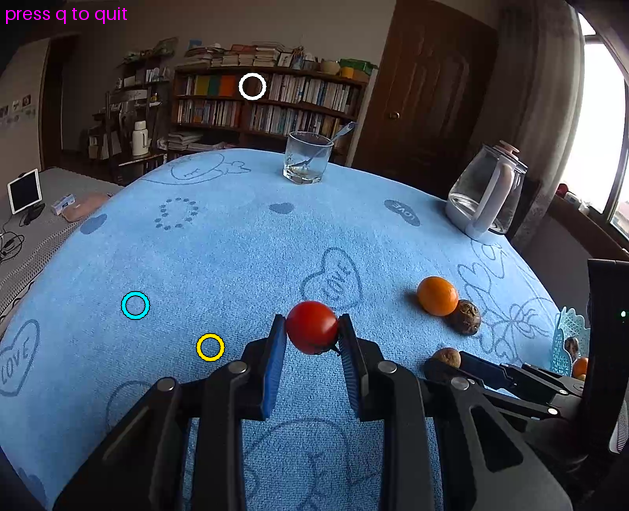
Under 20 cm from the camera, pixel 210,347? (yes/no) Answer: yes
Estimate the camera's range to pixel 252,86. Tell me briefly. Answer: 139.7 cm, roughly.
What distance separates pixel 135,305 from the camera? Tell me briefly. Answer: 14.3 cm.
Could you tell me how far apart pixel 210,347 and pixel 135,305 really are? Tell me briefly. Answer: About 6.9 cm, straight-line.
